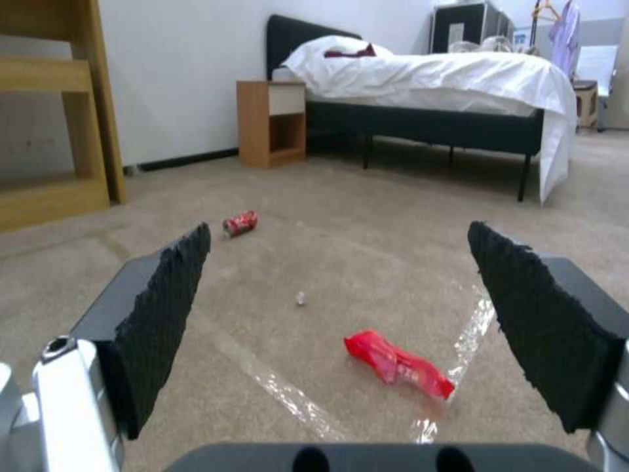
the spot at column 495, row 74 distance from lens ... 66.1 in
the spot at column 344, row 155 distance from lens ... 105.0 in
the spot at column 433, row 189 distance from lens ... 71.2 in
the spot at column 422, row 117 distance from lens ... 77.1 in
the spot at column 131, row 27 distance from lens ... 73.8 in
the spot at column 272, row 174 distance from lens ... 80.6 in
